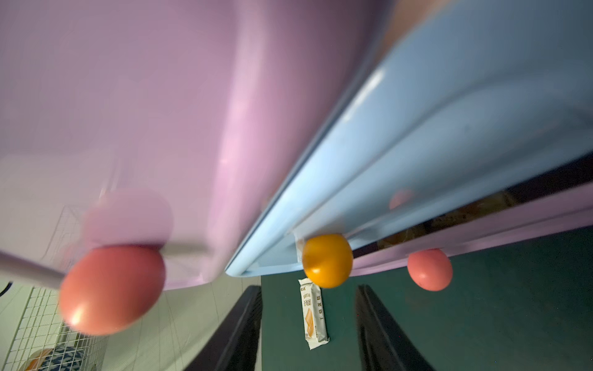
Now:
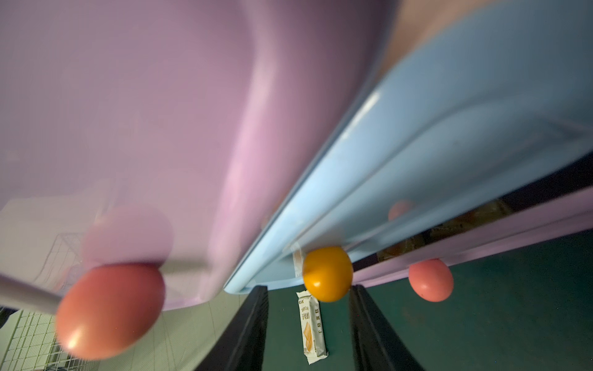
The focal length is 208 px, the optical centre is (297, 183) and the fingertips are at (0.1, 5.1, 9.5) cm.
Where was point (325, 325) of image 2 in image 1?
[326, 311]
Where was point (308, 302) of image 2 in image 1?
[310, 289]
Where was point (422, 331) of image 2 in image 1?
[423, 317]
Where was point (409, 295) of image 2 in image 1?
[408, 282]
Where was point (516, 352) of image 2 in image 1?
[522, 337]
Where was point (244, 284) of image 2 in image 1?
[246, 268]
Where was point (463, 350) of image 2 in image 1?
[464, 335]
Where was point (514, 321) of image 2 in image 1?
[521, 306]
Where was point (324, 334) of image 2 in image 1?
[325, 320]
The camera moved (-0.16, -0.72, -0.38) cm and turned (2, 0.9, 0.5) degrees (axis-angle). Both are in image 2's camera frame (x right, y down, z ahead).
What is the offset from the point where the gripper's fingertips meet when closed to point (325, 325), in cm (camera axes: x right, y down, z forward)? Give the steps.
Same point in image 1: (326, 311)
Lens distortion: small
With the camera's turn undone = (326, 311) rotated by (-2, -0.9, -0.5) degrees = (324, 321)
Shift in y = 321 - 325 = -4 px, too small to triangulate
Depth by eye ≈ 28.0 cm
Right of the camera ≈ 3.6 cm
Down from the camera ≈ 17.8 cm
From the fingertips = (right, down, depth) - fingertips = (3.6, 17.8, 28.0) - (0.1, 5.1, 9.5) = (3.5, 12.7, 18.5) cm
Between the fingers? no
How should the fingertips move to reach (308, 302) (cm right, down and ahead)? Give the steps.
Same point in image 1: (310, 289)
Lens distortion: small
With the camera's turn undone = (310, 289) rotated by (-2, -0.9, -0.5) degrees = (308, 298)
Shift in y = 298 - 302 = -4 px, too small to triangulate
Depth by eye ≈ 30.3 cm
Right of the camera ≈ 1.5 cm
Down from the camera ≈ 16.2 cm
From the fingertips = (right, down, depth) - fingertips = (1.5, 16.2, 30.3) - (0.1, 5.1, 9.5) = (1.4, 11.1, 20.8) cm
Between the fingers? no
